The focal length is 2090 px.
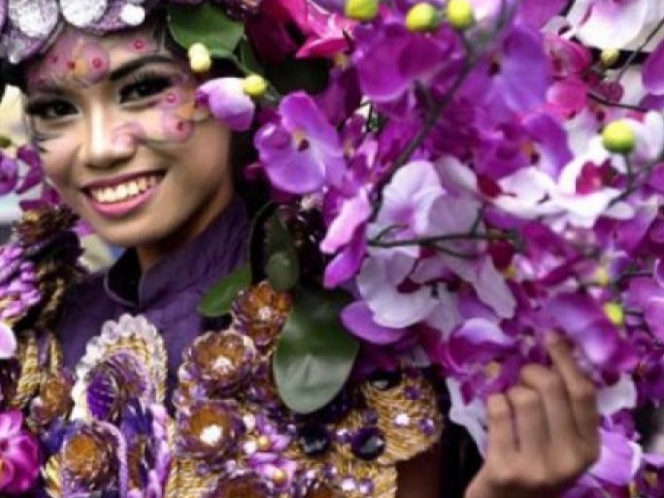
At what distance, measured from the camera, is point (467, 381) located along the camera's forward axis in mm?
1850

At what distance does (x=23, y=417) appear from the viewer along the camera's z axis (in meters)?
2.28

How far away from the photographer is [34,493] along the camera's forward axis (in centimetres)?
226

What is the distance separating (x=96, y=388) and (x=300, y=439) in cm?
25

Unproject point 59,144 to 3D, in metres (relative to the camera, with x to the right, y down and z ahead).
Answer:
(-0.28, -0.11, 2.17)

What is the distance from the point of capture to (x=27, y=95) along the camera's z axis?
2.21m

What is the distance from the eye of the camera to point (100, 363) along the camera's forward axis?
7.32ft

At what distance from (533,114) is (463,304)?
23 centimetres

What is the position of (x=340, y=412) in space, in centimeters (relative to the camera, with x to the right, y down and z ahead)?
(1, 16, 211)

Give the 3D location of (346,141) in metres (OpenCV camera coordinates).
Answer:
(0.01, -0.10, 1.94)

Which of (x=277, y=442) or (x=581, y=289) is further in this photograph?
(x=277, y=442)

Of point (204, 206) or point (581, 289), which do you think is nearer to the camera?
point (581, 289)

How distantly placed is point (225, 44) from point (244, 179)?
19 centimetres

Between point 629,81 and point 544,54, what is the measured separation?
19.9 inches

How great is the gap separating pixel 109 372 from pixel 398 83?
0.63 m

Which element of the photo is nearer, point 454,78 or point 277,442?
point 454,78

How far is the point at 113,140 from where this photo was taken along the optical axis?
6.96ft

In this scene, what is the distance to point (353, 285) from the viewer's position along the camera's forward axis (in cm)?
210

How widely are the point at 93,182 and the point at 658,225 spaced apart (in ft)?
1.91

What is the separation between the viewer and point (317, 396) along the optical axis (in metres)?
2.06

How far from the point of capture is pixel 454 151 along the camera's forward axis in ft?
5.82
